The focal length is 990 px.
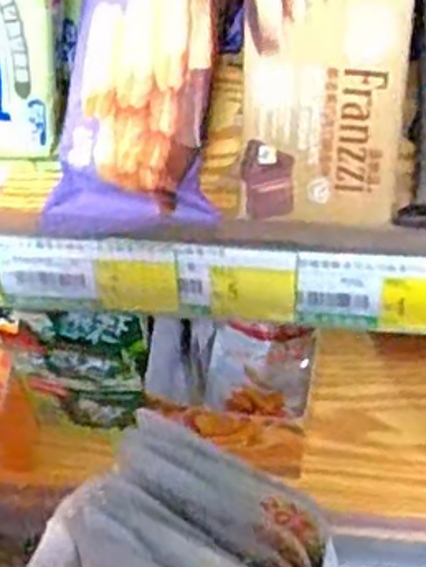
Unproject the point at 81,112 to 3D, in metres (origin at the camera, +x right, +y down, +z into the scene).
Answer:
(-0.054, -0.071, 0.404)

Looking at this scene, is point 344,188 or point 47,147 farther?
point 47,147

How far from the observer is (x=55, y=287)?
16.68 inches

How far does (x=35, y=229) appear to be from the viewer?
411 mm

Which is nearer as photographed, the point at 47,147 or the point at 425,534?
the point at 47,147

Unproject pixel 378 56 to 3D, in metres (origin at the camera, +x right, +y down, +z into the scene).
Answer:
(0.061, -0.084, 0.363)

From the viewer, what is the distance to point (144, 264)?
0.410 meters

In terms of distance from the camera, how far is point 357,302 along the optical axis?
16.13 inches

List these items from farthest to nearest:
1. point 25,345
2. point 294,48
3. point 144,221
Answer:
point 25,345 → point 144,221 → point 294,48

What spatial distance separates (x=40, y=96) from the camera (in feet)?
1.345

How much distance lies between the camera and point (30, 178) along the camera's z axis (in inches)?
16.79

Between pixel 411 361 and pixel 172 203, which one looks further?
pixel 411 361

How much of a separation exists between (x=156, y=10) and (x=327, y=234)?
0.119m

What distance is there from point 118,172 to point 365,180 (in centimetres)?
10.2

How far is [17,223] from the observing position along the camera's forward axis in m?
0.413

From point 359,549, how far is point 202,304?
0.915 feet

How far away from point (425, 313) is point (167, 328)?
26.0 centimetres

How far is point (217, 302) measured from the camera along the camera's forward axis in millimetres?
418

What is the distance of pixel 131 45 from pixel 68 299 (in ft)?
0.368

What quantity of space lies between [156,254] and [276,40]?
101 millimetres

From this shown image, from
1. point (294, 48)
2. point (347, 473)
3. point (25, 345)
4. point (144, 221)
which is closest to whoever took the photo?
point (294, 48)

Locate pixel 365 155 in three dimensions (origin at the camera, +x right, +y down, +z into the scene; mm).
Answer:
(58, -49, 378)

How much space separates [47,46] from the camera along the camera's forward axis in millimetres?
403
